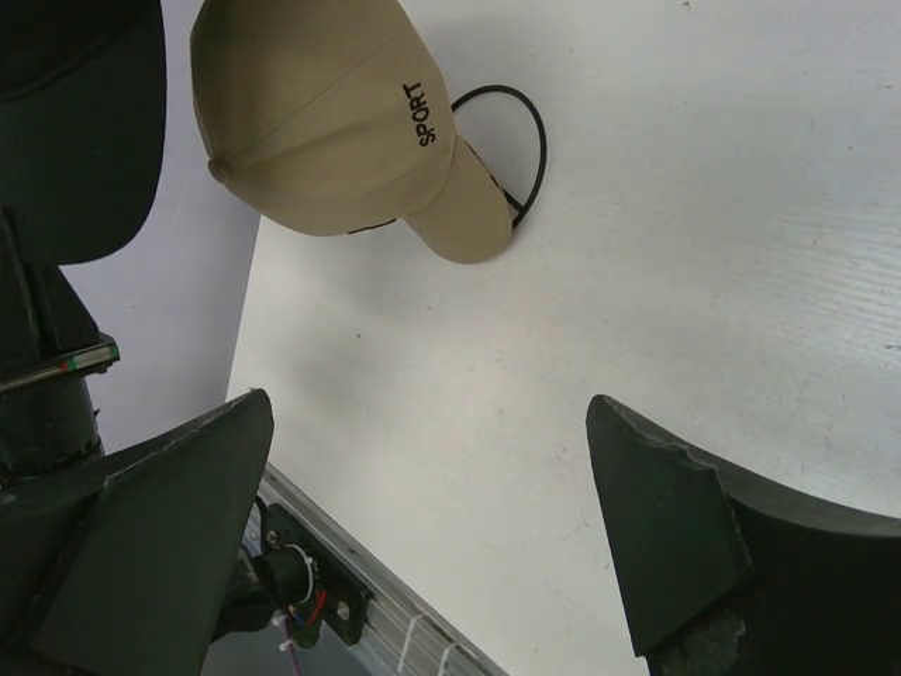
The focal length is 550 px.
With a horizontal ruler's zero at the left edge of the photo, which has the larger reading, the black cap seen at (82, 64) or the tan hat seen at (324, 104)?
the tan hat
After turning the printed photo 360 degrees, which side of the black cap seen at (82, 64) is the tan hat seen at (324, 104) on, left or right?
right
